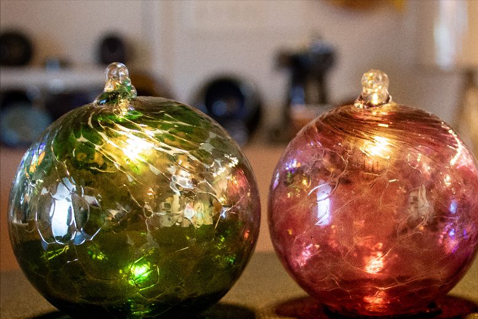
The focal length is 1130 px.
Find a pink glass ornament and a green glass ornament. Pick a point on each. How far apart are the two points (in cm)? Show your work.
Pink glass ornament: pixel (376, 207), depth: about 47.7 cm
Green glass ornament: pixel (134, 209), depth: about 46.0 cm
Difference across the image: about 9.9 cm
Depth difference = 47.7 - 46.0 = 1.7 cm
Distance = sqrt(difference across the image^2 + depth difference^2) = sqrt(9.9^2 + 1.7^2) = 10.0 cm
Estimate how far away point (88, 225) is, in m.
0.460
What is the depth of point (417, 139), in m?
0.491
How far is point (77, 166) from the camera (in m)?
0.465
